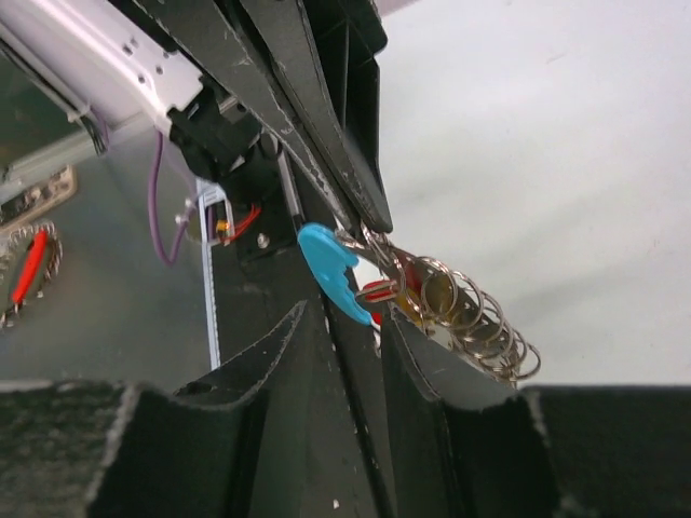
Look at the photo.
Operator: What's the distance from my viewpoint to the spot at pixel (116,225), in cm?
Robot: 58.4cm, roughly.
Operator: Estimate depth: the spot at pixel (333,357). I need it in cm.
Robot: That's 38.5cm.
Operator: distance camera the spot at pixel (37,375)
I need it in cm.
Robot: Depth: 48.7cm.
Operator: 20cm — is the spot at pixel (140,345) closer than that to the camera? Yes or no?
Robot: no
